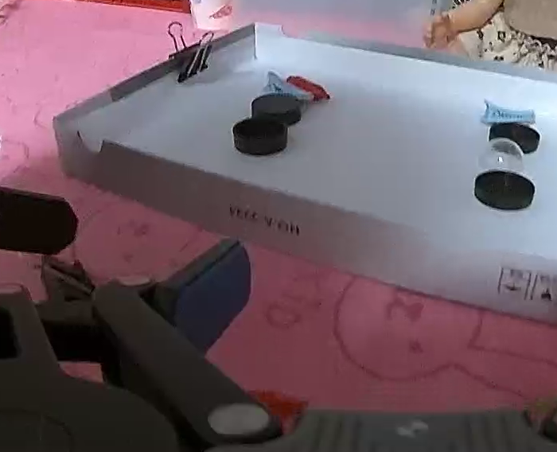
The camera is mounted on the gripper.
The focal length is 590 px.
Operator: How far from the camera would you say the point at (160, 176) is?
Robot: 297 millimeters
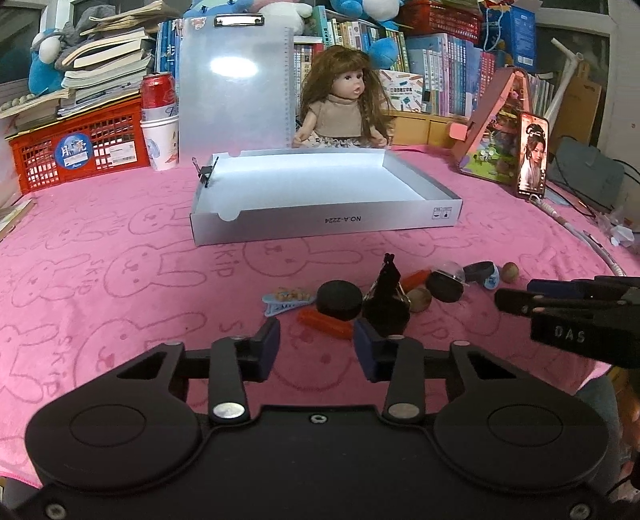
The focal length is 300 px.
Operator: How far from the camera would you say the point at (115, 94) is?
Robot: 407 millimeters
